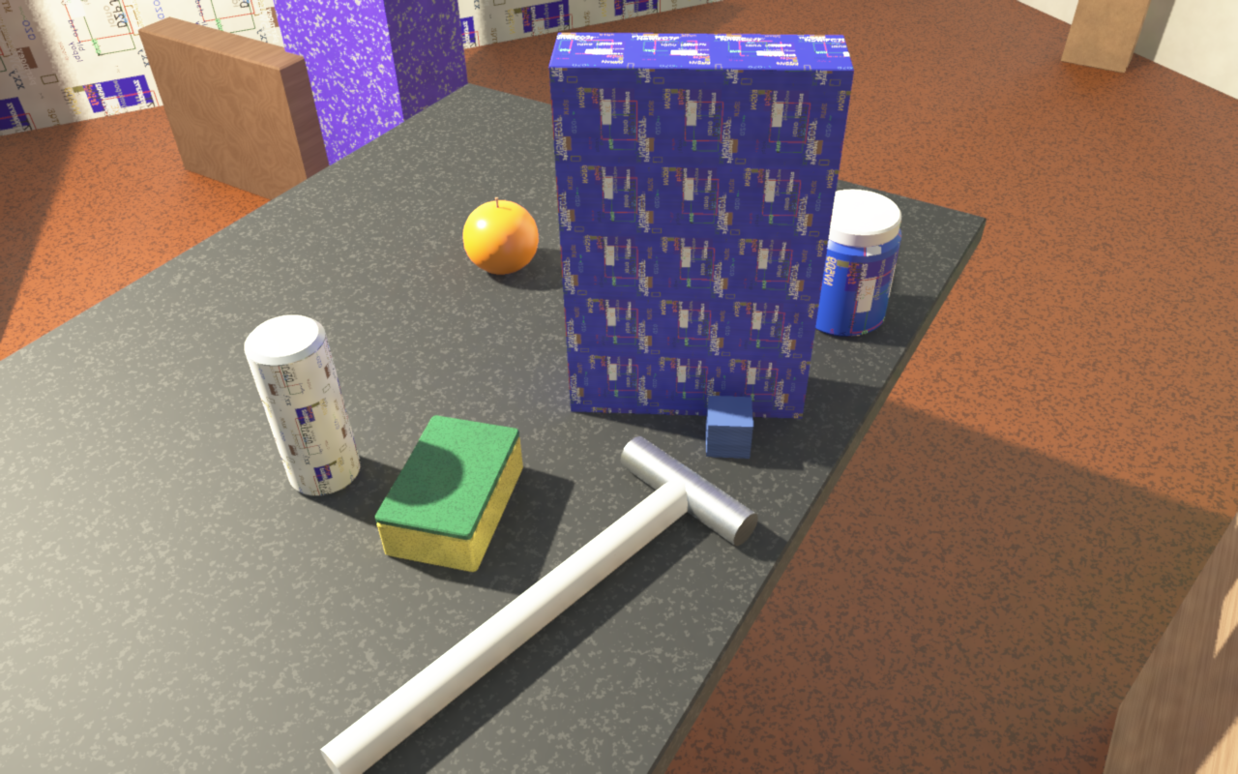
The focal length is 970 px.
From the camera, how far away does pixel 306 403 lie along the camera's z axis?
66.0cm

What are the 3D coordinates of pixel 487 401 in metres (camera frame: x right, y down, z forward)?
(-0.108, 0.012, 0.800)

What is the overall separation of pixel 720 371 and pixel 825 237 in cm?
13.9

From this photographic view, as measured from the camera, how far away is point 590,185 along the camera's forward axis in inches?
25.61

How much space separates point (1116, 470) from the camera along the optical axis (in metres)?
1.655

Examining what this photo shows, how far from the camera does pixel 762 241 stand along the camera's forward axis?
67.1cm

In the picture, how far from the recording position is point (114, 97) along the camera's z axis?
273.3 cm

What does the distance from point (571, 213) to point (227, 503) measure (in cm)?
33.3

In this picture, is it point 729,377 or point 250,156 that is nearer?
point 729,377

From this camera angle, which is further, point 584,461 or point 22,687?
point 584,461

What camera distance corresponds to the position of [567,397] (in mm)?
802

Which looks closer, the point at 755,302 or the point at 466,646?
the point at 466,646

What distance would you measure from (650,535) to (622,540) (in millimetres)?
24

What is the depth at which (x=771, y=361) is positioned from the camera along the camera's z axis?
741mm

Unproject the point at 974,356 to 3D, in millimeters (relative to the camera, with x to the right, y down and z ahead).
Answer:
(694, -59, 1891)

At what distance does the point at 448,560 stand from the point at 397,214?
19.15 inches

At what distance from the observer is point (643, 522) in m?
0.667

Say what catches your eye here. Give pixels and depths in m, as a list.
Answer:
- cube [729, 427]: 0.725 m
- sponge [451, 493]: 0.668 m
